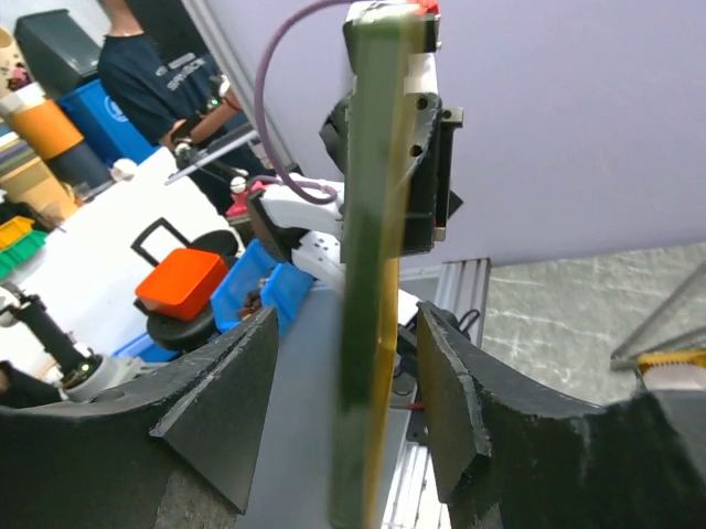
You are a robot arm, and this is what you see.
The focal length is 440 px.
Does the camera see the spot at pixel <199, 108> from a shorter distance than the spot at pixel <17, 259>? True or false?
True
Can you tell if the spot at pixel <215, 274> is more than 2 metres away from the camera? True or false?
False
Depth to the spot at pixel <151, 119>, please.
Approximately 1.45 metres
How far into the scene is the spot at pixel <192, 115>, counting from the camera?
Approximately 1.43 metres
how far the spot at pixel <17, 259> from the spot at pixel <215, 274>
Approximately 1.29 metres
